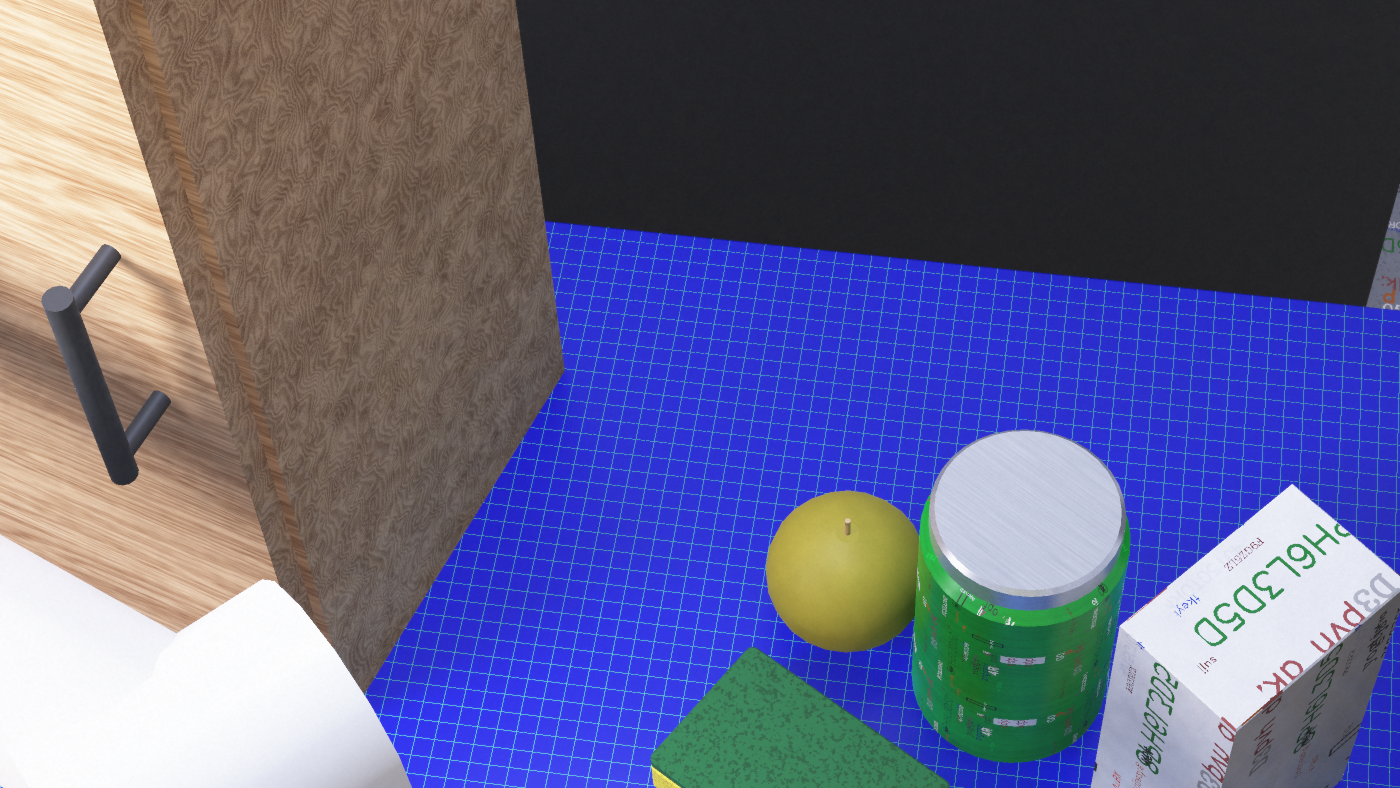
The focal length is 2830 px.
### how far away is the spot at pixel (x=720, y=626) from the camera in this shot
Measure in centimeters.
128.4

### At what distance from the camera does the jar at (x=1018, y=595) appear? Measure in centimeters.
112.0

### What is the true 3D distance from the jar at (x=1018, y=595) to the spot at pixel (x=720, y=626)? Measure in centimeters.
20.3

